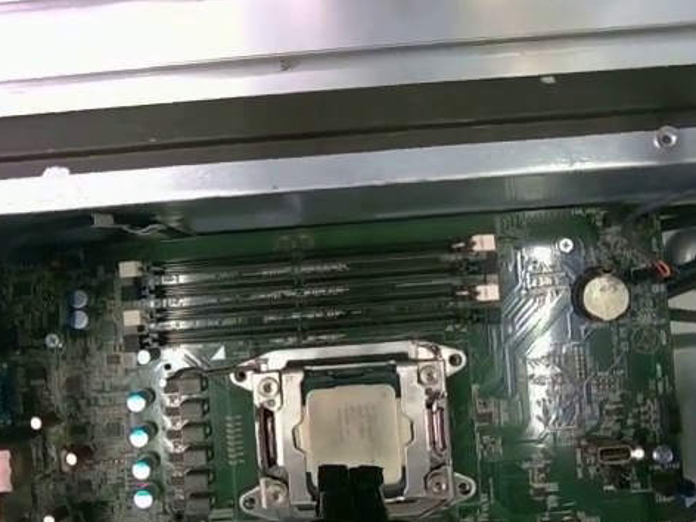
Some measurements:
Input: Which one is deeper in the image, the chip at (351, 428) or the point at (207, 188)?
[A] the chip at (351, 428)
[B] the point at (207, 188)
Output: A
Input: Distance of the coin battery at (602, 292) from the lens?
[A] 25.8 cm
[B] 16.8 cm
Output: A
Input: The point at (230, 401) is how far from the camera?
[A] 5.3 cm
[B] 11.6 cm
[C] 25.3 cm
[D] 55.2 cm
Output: C
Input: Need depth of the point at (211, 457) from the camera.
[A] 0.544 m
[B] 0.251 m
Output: B
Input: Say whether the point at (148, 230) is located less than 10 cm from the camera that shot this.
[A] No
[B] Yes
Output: A
